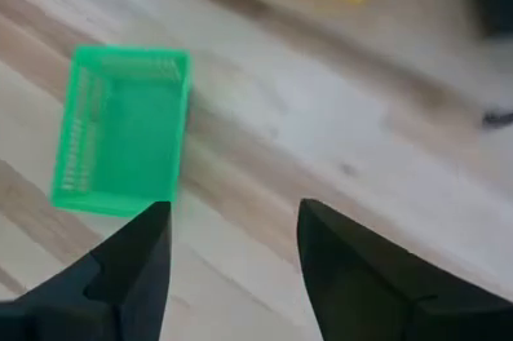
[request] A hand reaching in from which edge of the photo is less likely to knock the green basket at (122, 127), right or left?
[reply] Right.
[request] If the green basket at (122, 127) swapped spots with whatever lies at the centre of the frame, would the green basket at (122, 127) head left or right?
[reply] Right.
